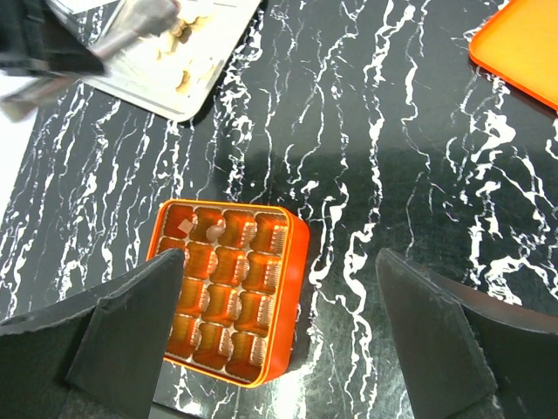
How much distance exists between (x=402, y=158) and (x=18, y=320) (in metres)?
0.372

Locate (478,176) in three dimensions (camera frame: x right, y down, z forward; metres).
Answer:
(0.199, -0.037, 0.345)

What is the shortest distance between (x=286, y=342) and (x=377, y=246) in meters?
0.141

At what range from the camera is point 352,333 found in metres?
0.356

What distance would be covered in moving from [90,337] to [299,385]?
33.1 centimetres

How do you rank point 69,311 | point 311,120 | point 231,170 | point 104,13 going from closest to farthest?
point 69,311 < point 311,120 < point 231,170 < point 104,13

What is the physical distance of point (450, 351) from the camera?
0.085m

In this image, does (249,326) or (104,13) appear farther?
(104,13)

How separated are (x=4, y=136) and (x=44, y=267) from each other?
12.78 inches

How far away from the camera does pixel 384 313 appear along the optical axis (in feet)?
1.142

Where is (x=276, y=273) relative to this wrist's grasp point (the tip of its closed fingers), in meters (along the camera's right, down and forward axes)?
(-0.005, 0.051, 0.251)

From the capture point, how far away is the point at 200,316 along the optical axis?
38.8 cm

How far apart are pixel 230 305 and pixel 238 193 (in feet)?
0.482

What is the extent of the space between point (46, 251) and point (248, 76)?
18.11 inches

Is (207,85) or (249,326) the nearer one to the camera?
(249,326)

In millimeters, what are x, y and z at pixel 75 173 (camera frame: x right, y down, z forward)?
(-376, -73, 615)

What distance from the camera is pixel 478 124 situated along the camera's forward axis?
35.8cm

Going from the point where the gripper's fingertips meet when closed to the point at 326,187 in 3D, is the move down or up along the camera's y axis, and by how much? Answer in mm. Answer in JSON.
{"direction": "up", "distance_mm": 50}

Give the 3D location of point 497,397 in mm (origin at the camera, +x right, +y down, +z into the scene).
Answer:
(43, 37, 68)

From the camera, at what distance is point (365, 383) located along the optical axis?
33.8 centimetres

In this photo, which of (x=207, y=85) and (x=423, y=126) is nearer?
(x=423, y=126)

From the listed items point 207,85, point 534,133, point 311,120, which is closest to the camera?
point 534,133

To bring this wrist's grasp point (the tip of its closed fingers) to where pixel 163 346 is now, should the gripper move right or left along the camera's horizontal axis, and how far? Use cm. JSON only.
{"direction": "left", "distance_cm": 4.2}

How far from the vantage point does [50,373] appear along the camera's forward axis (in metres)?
0.066

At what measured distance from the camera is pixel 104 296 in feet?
0.301

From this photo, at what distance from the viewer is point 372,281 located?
0.361 m

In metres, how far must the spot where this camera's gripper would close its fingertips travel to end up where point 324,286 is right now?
0.244
